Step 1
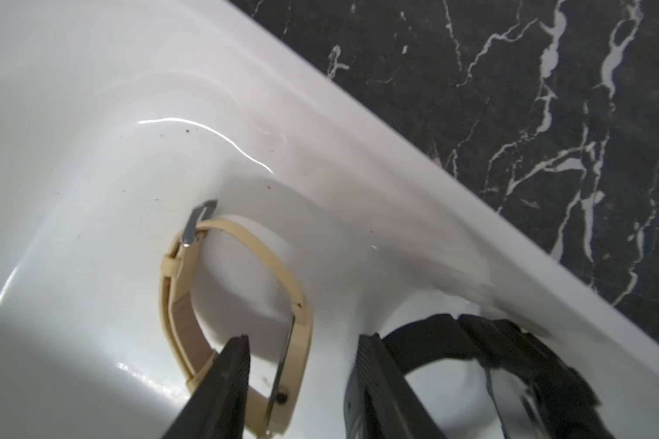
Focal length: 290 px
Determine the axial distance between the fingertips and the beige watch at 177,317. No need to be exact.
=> about 7 millimeters
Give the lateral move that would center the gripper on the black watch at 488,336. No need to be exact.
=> right by 64 millimeters
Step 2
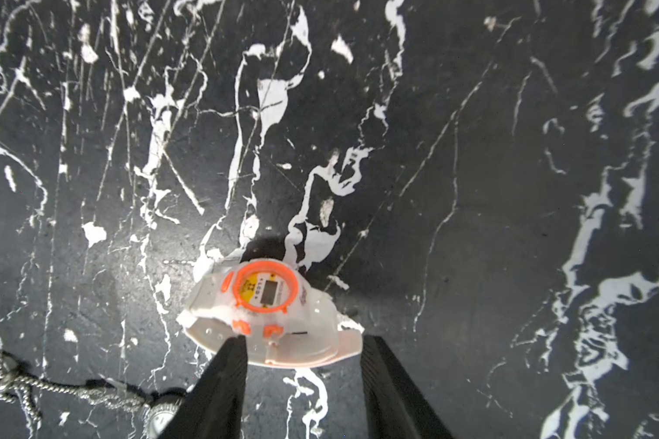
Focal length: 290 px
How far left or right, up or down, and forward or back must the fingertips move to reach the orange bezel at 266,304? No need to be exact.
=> left by 16 millimeters / up by 2 millimeters / forward by 15 millimeters
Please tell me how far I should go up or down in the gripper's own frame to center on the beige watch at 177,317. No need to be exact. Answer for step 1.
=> up by 6 millimeters
